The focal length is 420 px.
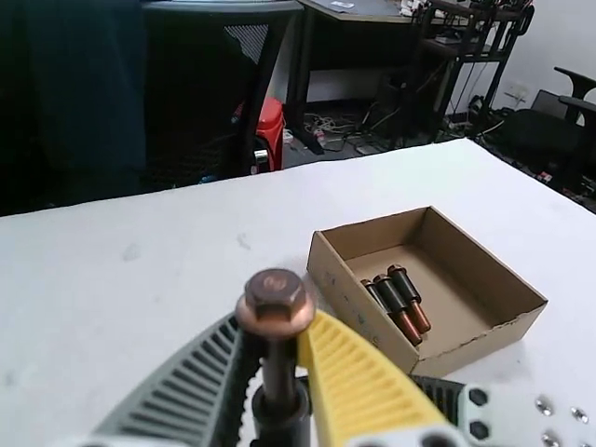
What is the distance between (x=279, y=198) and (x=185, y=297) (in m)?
0.190

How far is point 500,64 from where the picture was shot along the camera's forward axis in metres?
2.027

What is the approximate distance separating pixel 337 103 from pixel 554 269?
7.345 feet

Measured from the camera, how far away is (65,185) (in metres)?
0.484

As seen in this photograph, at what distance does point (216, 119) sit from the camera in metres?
0.717

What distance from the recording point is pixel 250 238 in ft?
1.478

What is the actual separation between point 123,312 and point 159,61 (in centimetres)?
32.9

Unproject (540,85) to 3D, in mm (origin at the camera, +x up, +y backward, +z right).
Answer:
(759, -2281, 1307)

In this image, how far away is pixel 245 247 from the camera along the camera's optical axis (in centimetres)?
43.9

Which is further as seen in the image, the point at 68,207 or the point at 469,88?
the point at 469,88

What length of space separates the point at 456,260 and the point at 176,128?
461 mm

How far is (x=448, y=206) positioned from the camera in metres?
0.558

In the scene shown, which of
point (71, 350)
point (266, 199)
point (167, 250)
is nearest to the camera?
point (71, 350)

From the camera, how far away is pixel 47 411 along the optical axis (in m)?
0.282

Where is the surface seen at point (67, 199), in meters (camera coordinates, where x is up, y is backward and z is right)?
(0.030, -0.494, -0.270)

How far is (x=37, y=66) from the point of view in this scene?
1.392ft

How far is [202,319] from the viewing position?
358mm

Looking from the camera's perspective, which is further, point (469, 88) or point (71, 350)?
point (469, 88)

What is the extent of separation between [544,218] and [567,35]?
82.21 inches

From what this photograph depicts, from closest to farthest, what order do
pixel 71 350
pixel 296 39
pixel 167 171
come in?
1. pixel 71 350
2. pixel 167 171
3. pixel 296 39

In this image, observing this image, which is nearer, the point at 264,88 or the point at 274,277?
the point at 274,277

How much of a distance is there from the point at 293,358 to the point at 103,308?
0.946ft

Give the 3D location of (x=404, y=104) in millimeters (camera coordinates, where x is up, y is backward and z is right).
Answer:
(646, -2255, 566)
